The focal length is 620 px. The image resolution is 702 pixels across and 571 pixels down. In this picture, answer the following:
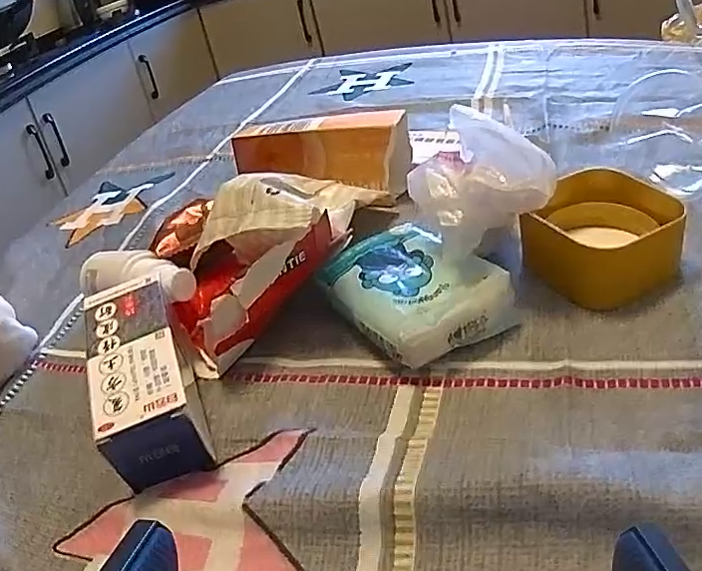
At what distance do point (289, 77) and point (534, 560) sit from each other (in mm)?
600

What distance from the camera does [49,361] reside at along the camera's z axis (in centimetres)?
28.9

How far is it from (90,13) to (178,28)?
397 millimetres

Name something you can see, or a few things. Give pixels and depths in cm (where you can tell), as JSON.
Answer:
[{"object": "grey carton", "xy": [147, 383], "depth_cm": 19.7}, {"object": "torn red box", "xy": [256, 279], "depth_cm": 24.3}, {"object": "yellow tub", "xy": [605, 239]}, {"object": "teal tissue pack", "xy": [421, 298], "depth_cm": 23.6}, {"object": "orange box", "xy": [326, 149], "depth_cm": 34.7}]

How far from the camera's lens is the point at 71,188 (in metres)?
1.249

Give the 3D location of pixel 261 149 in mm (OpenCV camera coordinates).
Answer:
(-54, -83, 361)

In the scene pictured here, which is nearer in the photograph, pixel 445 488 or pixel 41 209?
pixel 445 488

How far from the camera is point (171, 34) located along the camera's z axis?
1581 millimetres

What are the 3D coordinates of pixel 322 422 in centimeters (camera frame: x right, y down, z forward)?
(-1.1, 4.9, 21.7)

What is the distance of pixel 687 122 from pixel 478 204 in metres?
0.169

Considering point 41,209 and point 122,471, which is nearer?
point 122,471

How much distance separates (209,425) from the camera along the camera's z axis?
227 mm

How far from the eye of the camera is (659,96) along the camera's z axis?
430 mm

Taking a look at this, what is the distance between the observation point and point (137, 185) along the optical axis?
1.553 ft

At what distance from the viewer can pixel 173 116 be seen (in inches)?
24.44

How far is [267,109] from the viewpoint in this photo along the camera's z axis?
1.856ft

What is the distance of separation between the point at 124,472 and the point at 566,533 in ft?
0.482
